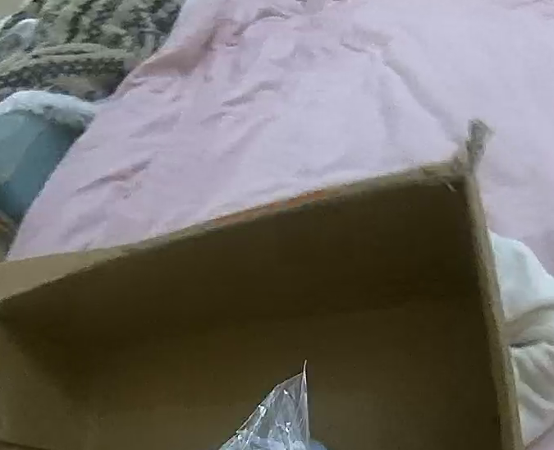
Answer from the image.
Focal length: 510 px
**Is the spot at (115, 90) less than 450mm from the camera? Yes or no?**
no

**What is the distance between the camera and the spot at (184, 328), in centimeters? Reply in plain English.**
The spot at (184, 328) lies at roughly 31.7cm from the camera.

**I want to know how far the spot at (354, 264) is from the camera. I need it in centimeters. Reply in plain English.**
Relative to the camera, the spot at (354, 264) sits at a depth of 24.7cm.

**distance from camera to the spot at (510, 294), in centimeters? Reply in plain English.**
The z-distance from the camera to the spot at (510, 294) is 26.2cm.

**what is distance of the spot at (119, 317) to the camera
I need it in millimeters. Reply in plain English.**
Looking through the camera, the spot at (119, 317) is about 297mm away.

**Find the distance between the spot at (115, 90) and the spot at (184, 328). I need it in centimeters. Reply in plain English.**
Straight-line distance, the spot at (115, 90) to the spot at (184, 328): 61.3cm.

